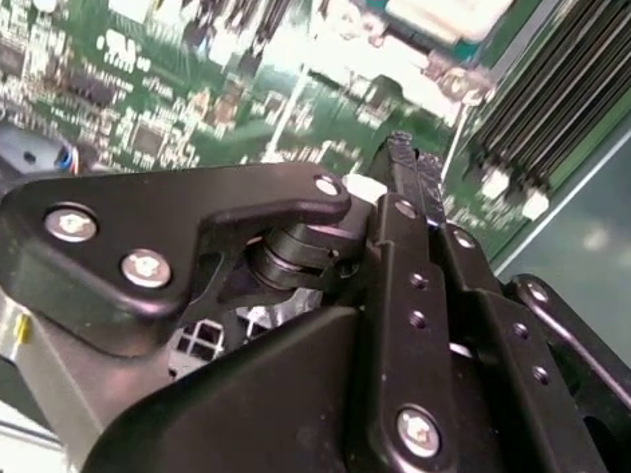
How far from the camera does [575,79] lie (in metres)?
0.19

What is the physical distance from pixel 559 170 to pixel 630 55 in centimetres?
5.2

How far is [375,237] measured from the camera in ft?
0.35

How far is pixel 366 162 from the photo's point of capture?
223 mm

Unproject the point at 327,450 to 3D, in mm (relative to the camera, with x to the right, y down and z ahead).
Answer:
(2, 25, 64)

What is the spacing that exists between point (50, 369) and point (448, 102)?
6.75 inches

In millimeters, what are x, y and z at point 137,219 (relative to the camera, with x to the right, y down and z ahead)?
(-26, -3, 80)

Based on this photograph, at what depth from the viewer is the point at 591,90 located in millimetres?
191

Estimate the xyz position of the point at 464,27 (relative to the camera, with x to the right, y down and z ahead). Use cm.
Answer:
(5.1, -7.2, 17.7)

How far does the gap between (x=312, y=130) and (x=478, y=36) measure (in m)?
0.07

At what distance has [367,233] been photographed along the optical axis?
0.12 meters

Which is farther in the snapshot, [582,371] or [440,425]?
[582,371]

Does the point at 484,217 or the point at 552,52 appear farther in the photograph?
the point at 484,217

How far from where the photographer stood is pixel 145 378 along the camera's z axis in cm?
7.2

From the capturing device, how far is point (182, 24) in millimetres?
178

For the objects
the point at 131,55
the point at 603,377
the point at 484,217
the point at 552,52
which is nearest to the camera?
the point at 603,377

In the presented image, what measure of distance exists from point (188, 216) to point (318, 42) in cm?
12.9

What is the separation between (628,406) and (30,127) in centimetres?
23.6

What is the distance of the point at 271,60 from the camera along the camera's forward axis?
0.20m

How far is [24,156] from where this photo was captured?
0.25 meters

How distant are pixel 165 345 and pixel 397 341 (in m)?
0.03

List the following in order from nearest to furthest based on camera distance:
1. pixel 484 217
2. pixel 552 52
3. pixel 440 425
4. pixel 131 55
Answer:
1. pixel 440 425
2. pixel 552 52
3. pixel 131 55
4. pixel 484 217

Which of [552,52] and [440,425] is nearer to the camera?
[440,425]
